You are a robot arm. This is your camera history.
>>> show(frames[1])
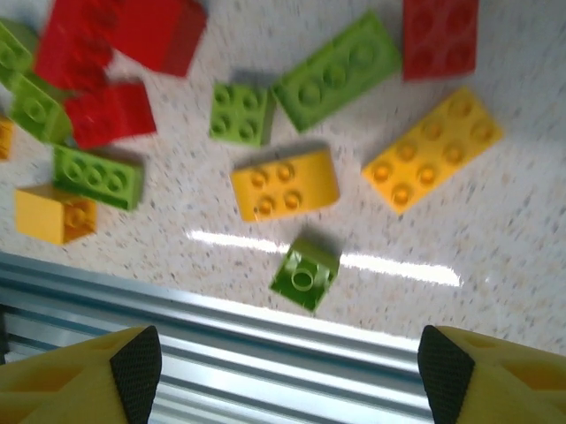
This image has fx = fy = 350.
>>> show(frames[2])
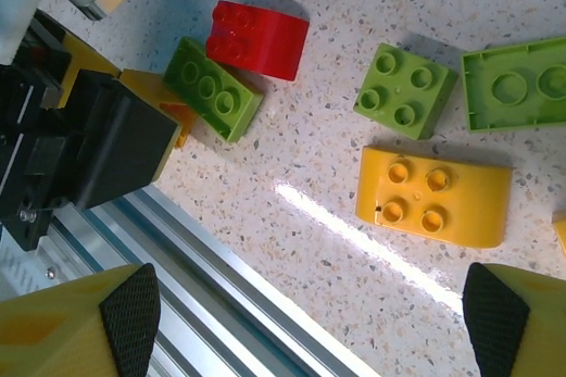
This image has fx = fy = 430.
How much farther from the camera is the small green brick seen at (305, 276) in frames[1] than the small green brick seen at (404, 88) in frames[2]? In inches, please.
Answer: 1.3
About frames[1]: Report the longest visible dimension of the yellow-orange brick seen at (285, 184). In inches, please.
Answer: 2.4
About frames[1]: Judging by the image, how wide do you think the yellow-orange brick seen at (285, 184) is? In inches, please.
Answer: 1.2
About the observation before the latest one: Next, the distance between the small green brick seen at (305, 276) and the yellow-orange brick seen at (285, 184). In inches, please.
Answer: 2.2
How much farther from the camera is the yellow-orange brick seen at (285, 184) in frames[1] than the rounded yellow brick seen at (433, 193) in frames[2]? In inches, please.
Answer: 1.1
